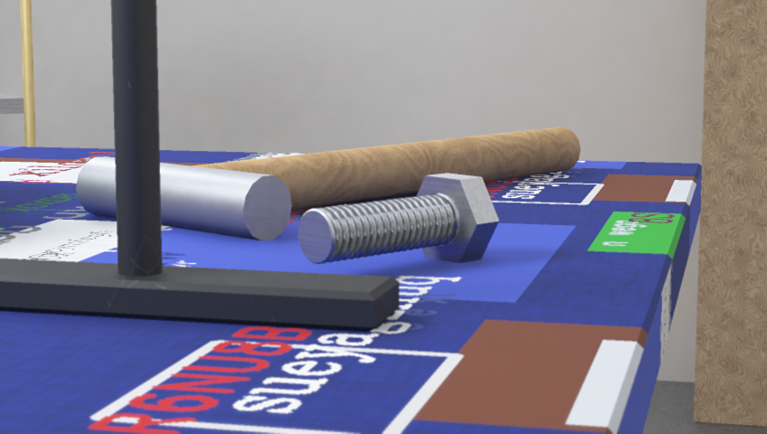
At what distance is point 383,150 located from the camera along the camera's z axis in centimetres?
73.1

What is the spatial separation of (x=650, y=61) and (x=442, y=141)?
6.999 feet

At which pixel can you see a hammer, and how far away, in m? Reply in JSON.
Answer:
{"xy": [325, 179], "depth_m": 0.692}

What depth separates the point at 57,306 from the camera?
463 millimetres

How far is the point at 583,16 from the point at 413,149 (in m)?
2.16

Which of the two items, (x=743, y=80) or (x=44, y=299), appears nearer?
(x=44, y=299)

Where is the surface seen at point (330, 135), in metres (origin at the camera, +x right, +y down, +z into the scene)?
(-0.105, -0.163, 2.987)

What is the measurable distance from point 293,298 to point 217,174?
18.5 cm

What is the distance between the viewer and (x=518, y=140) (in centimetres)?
80.5

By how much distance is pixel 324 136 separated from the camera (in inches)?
117.71

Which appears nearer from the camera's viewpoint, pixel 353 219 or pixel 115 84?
pixel 115 84

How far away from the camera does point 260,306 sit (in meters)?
0.45

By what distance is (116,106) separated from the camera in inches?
18.09

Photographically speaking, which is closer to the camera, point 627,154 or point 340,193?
point 340,193

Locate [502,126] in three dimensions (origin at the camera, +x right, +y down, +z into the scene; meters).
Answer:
(0.230, -0.176, 2.909)

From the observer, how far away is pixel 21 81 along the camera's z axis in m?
3.12

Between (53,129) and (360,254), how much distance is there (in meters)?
2.68

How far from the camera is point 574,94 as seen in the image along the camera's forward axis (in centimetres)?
287.0
